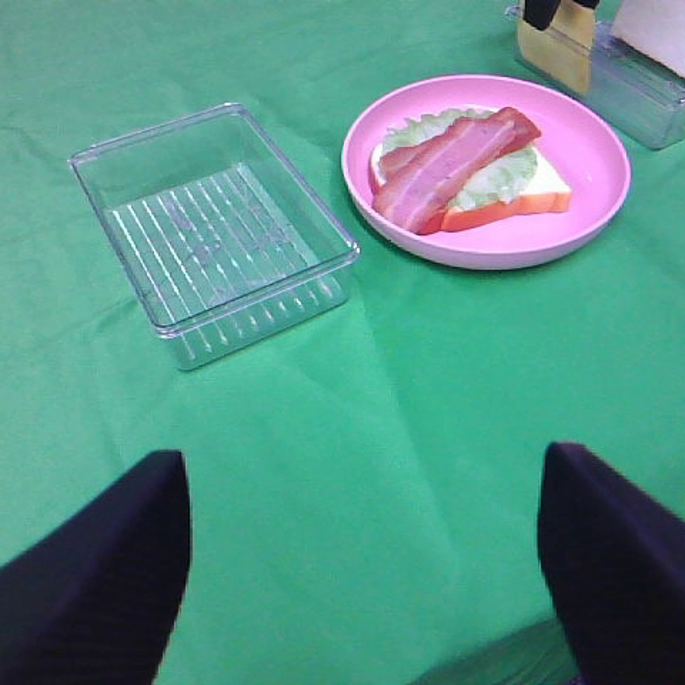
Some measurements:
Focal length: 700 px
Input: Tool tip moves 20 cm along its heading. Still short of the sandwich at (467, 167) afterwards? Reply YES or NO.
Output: YES
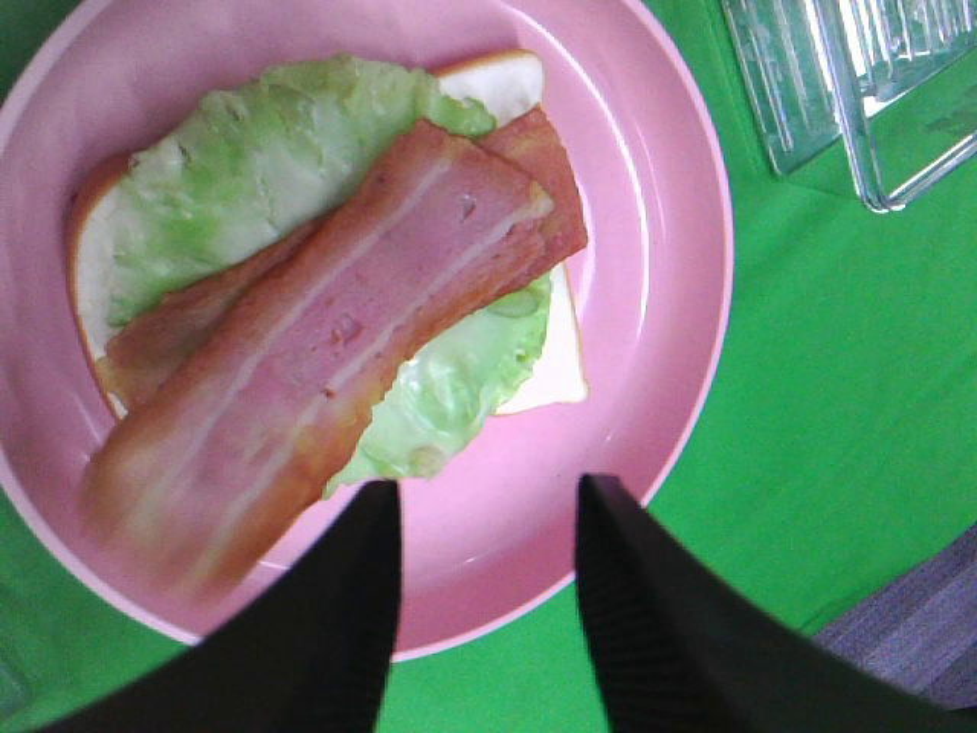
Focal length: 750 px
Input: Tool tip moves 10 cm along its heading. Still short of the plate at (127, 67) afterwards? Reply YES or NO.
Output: NO
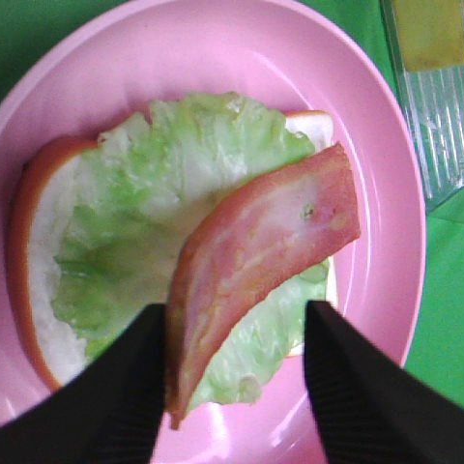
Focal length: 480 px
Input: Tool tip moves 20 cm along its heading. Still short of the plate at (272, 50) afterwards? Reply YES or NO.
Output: NO
